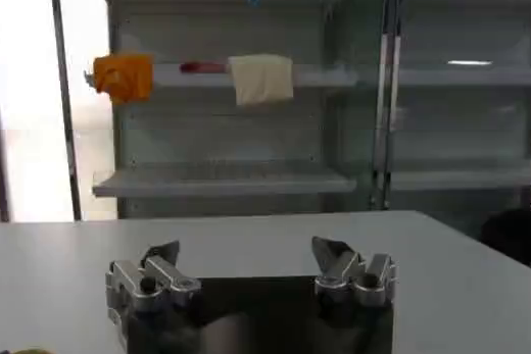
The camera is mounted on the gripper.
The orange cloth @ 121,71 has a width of 18.2 cm.
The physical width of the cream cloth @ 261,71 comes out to 19.5 cm.
